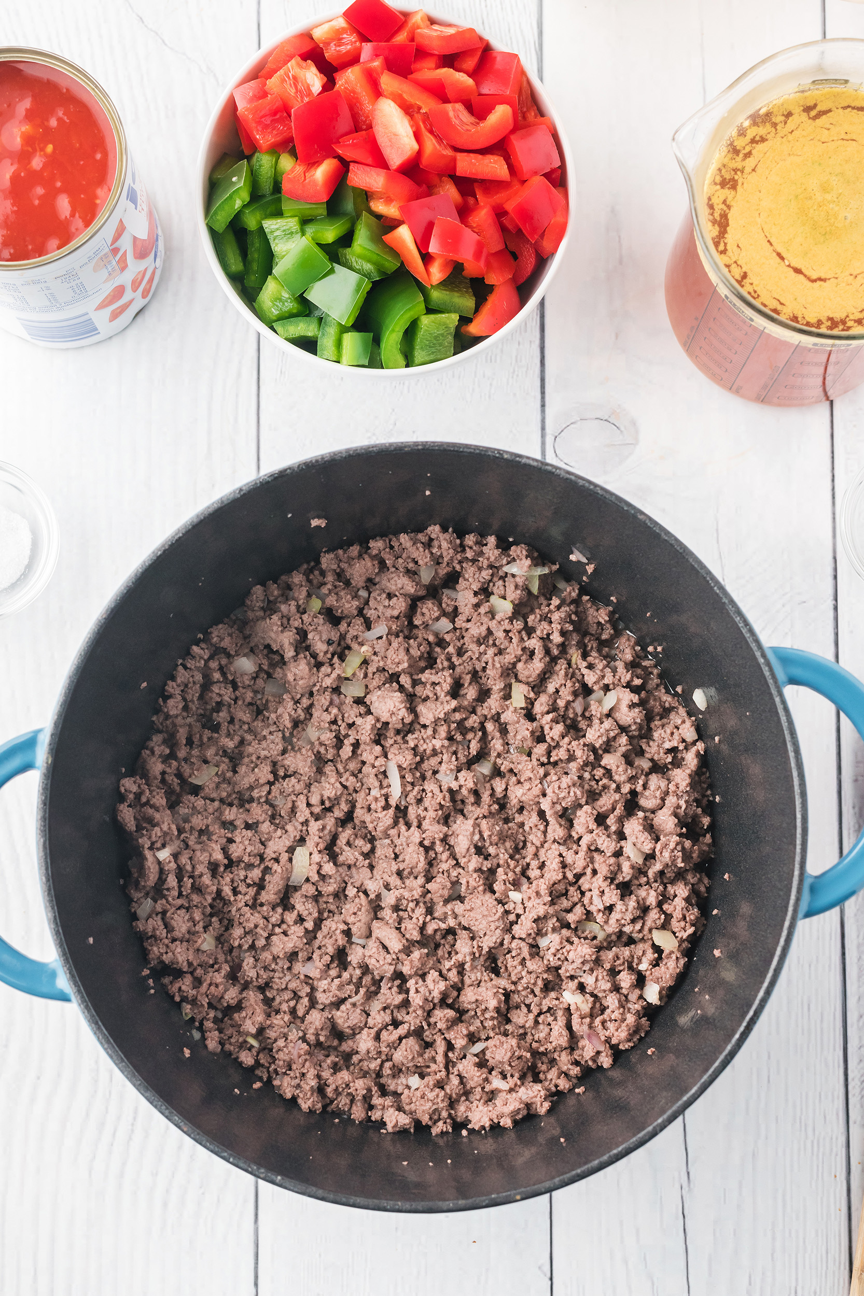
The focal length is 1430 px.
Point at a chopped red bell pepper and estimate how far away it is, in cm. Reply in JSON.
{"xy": [470, 126], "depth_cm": 53.6}
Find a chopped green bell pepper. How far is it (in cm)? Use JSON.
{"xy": [393, 315], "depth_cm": 55.1}
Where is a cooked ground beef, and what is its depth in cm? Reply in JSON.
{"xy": [418, 833], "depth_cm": 56.0}
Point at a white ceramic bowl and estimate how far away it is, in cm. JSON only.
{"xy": [230, 144], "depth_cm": 57.0}
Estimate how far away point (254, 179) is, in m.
0.561
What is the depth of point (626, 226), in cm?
60.8
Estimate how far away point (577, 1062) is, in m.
0.554
